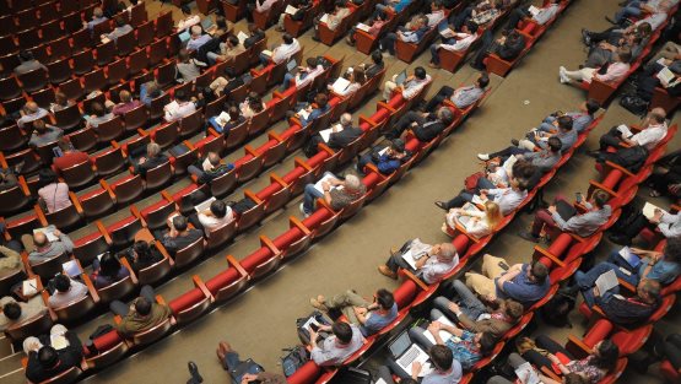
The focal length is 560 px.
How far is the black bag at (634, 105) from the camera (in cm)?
552.0
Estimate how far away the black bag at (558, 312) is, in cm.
391.6
